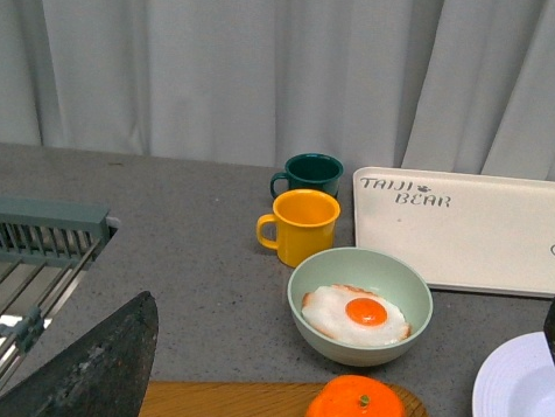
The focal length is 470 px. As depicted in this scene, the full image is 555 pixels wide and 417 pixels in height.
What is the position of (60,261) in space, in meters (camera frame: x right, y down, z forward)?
(-0.293, 0.071, 0.643)

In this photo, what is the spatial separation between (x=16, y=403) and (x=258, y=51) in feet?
2.098

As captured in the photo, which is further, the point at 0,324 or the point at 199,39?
the point at 199,39

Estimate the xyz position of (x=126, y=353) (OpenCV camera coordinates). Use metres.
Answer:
(-0.027, 0.026, 0.084)

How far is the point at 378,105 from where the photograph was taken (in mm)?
672

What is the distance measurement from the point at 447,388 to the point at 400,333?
0.203ft

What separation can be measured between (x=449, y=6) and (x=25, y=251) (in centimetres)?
65.2

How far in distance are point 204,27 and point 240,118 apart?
13.7 centimetres

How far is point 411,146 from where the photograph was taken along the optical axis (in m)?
0.699

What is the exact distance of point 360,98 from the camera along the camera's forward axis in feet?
2.197

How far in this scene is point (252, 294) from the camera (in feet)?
1.631

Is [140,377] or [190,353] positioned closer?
[140,377]

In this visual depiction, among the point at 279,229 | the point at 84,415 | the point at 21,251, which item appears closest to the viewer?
the point at 84,415

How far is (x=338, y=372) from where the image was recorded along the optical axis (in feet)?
1.362

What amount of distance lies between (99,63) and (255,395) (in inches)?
21.55

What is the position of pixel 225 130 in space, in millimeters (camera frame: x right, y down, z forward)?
(-80, -121, 735)

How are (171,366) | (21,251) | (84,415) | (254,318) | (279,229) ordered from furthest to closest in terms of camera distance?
(21,251) → (279,229) → (254,318) → (171,366) → (84,415)

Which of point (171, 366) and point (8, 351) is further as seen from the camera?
point (8, 351)

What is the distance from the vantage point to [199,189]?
69.7 cm

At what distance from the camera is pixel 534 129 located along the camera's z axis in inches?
25.80

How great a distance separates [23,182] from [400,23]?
22.96 inches

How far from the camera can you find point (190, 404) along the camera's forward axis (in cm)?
36.8

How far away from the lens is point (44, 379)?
72 mm
